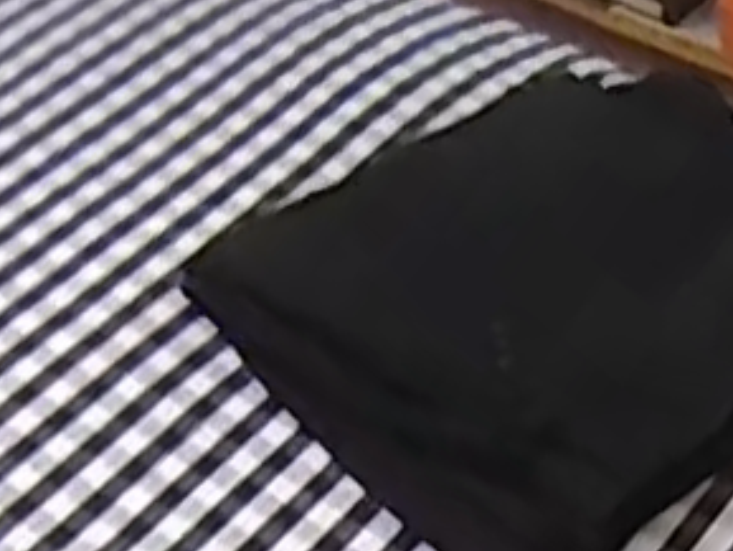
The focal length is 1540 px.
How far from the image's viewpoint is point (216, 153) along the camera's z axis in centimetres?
84.9

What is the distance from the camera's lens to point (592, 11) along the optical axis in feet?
6.742

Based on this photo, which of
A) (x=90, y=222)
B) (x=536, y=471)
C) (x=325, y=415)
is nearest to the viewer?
(x=536, y=471)

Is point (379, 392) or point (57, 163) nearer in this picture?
point (379, 392)

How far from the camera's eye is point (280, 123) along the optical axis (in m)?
0.863

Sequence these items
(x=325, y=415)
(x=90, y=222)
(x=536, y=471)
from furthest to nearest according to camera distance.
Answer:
(x=90, y=222) → (x=325, y=415) → (x=536, y=471)

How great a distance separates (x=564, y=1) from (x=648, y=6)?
0.425 feet

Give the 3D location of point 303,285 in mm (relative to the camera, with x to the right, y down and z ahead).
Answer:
(-29, 5, 701)

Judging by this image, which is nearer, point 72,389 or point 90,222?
point 72,389

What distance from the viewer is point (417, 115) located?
85.6 centimetres

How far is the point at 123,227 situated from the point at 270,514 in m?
0.209

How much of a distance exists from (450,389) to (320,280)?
83 millimetres

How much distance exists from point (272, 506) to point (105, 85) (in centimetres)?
31.9

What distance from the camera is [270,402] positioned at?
2.325 feet

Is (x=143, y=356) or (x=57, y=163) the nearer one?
(x=143, y=356)

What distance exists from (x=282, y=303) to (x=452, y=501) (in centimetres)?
12.8

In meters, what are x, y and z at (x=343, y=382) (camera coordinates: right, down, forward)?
(-0.010, 0.048, 0.686)

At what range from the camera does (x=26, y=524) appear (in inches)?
26.64

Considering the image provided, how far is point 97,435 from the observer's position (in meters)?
0.705

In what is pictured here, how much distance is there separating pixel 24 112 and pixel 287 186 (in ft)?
0.544

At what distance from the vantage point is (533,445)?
627 mm

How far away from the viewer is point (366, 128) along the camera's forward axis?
0.854 metres

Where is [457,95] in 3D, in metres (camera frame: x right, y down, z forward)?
(0.051, -0.101, 0.859)
